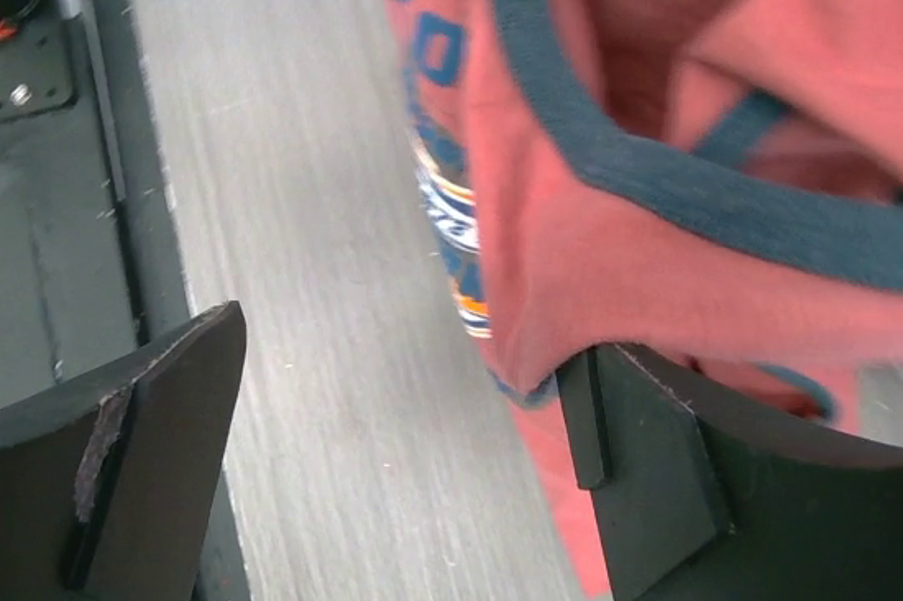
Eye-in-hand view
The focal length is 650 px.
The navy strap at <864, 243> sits 4 inches from the gripper's fingertips.
